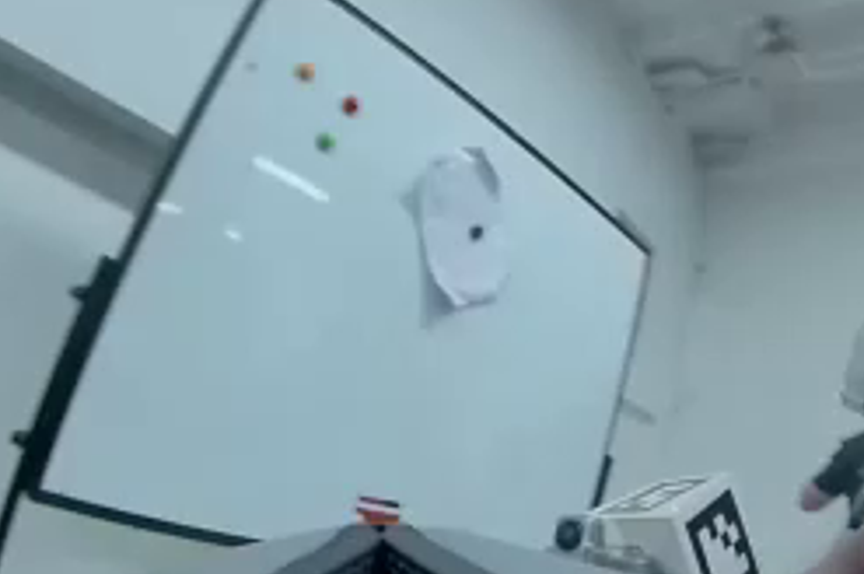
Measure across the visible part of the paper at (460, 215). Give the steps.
Actual span ~ 30.6 cm
Endpoints: (449, 155), (476, 303)
Span in pixels = sqrt((476 - 449)**2 + (303 - 155)**2) = 150 px
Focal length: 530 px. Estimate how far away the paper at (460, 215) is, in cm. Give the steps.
Depth = focal length * actual span / span in pixels = 530 * 30.6 / 150 = 108.1 cm
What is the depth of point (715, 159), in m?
2.649
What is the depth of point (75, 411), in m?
0.633
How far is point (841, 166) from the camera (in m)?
2.132
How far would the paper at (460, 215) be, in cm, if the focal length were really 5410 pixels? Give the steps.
Depth = focal length * actual span / span in pixels = 5410 * 30.6 / 150 = 1103.6 cm
